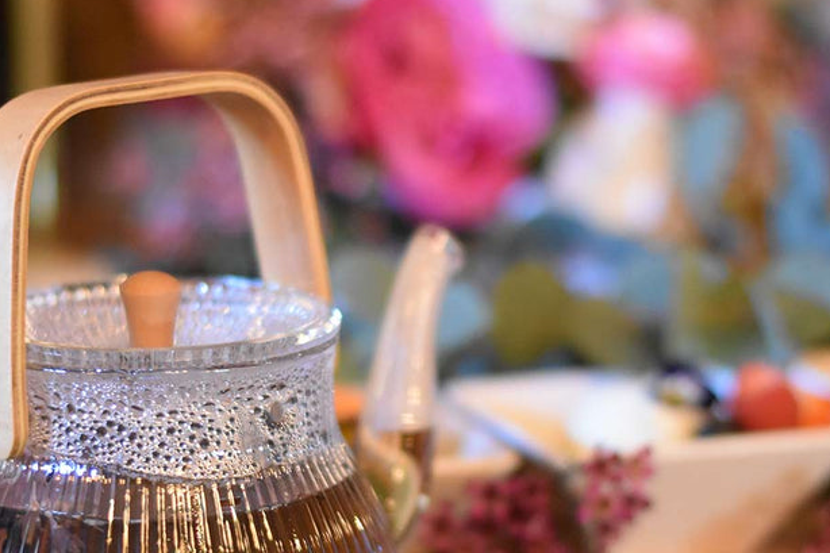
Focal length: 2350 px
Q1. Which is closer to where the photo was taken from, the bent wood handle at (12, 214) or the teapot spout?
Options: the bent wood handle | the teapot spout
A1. the bent wood handle

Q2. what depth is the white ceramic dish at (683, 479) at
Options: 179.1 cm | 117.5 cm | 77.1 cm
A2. 77.1 cm

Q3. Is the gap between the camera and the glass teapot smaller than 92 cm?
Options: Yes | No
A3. Yes

